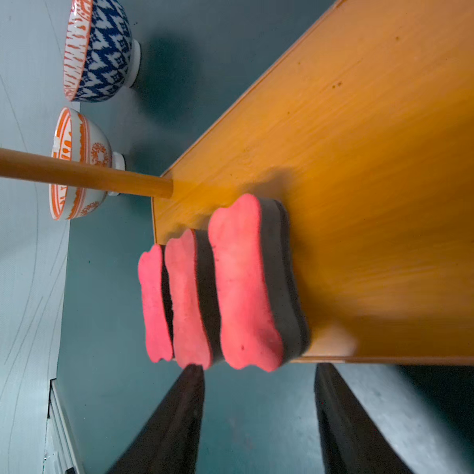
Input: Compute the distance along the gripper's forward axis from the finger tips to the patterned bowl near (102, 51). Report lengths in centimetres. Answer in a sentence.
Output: The along-axis distance from the fingertips to the patterned bowl near (102, 51) works out to 23.0cm.
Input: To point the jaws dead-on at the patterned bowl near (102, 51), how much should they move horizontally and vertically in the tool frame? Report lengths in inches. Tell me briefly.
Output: Shift 5.7in to the left and 4.7in up.
